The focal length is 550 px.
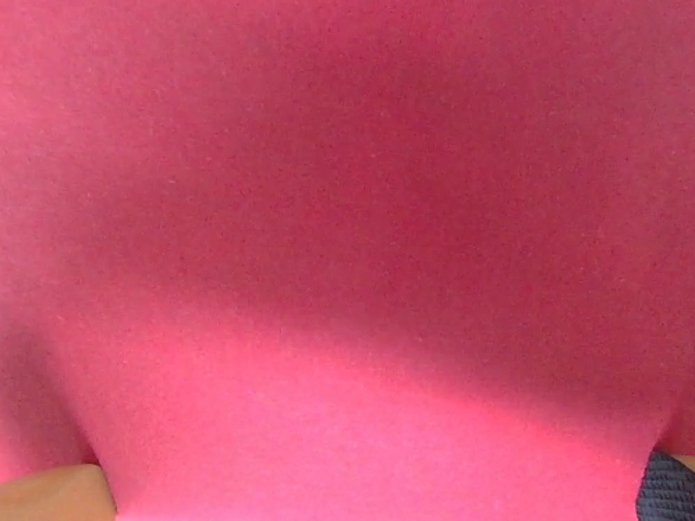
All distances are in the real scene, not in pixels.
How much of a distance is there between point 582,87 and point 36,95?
6.2 cm

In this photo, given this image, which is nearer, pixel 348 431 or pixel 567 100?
pixel 567 100

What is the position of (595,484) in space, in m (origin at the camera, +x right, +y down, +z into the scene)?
(0.042, 0.038, 0.088)

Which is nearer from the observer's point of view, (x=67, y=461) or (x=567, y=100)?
(x=567, y=100)

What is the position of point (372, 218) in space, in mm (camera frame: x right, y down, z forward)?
(3, -5, 68)

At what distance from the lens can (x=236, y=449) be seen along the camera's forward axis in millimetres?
87

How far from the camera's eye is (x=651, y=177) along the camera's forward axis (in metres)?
0.065

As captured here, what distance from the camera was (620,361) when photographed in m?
0.077

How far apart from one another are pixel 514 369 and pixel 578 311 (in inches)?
0.50

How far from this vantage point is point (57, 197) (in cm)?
6.9

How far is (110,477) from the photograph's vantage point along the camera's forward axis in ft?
0.296

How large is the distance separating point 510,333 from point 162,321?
49mm

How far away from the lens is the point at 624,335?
75 millimetres

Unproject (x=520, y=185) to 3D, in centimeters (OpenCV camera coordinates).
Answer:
(2.1, -0.9, 6.6)

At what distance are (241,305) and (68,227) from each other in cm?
2.4

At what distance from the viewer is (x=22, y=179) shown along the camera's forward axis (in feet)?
0.222

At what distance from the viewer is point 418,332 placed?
2.99 inches

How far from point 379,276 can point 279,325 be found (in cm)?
1.6

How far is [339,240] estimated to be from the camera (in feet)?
0.230

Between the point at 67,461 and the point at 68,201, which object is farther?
the point at 67,461
